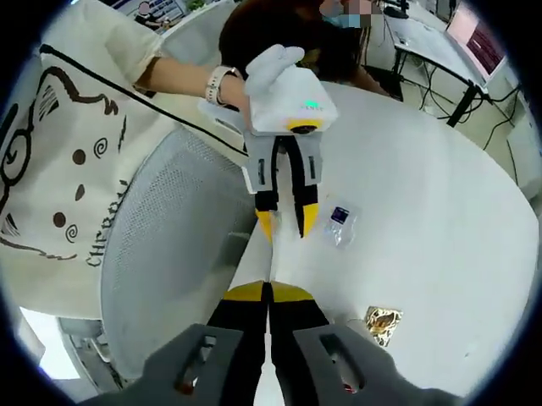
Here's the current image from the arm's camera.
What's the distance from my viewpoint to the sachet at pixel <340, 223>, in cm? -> about 24.5 centimeters
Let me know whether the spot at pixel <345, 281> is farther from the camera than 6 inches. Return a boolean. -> true
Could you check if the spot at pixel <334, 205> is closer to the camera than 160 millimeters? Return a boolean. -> false
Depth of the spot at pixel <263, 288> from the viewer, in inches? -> about 3.9 inches
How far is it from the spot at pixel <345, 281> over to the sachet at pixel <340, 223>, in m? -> about 0.085 meters
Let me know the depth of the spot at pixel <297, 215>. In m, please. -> about 0.228 meters
